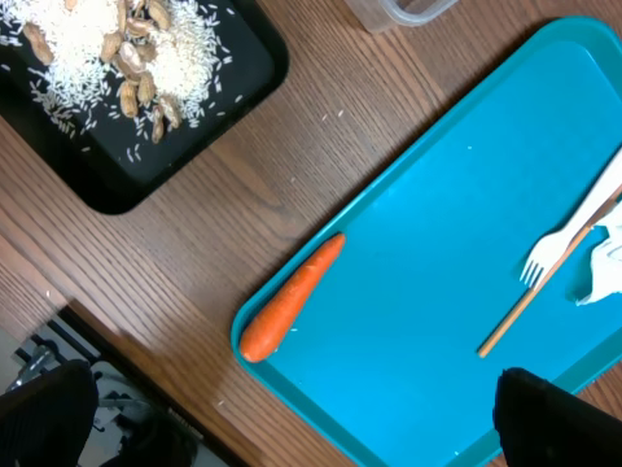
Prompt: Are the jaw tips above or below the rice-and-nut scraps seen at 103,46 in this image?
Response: below

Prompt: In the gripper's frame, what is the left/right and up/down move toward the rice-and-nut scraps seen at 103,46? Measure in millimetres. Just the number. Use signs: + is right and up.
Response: -143, 62

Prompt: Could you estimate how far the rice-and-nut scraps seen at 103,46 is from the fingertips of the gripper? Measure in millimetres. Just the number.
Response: 308

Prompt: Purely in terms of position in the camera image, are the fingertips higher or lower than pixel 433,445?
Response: higher

